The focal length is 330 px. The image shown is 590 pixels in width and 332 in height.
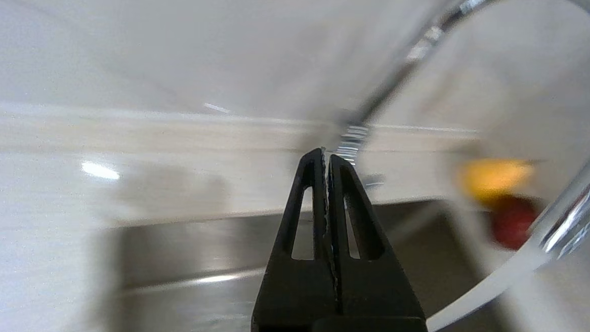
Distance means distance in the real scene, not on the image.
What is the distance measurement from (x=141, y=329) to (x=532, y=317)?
528 mm

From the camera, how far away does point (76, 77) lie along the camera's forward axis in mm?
304

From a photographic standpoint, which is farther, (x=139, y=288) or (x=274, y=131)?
(x=274, y=131)

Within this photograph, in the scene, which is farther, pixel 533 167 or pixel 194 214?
pixel 533 167

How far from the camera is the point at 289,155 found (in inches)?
18.58

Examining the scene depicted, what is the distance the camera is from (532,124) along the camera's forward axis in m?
0.586

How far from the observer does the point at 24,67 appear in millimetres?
284

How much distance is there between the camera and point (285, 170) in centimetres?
45.6

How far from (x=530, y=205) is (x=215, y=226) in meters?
0.490

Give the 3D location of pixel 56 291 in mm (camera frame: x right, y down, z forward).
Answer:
(-212, 111, 281)

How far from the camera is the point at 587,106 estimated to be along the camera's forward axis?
0.513 metres

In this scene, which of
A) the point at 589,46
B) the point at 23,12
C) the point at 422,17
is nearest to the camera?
the point at 23,12

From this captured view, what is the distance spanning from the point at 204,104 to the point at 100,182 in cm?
14.3

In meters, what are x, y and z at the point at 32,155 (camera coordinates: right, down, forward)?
(-0.280, -0.011, 0.342)

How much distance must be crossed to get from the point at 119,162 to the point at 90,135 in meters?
0.041

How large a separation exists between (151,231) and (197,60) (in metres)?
0.184

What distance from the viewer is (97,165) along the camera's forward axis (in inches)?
14.27

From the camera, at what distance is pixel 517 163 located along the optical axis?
0.571 meters

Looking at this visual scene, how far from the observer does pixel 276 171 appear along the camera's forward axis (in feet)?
1.475

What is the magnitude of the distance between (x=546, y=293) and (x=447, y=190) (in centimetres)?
21.5

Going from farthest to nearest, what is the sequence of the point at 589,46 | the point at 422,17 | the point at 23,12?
the point at 589,46
the point at 422,17
the point at 23,12

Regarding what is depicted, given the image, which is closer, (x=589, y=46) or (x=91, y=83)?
(x=91, y=83)

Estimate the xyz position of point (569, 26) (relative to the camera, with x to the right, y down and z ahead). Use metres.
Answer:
(0.353, -0.180, 0.427)
